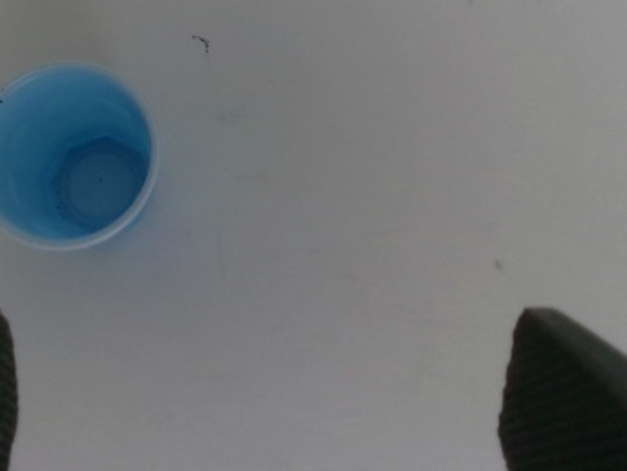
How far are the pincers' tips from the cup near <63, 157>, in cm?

27.2

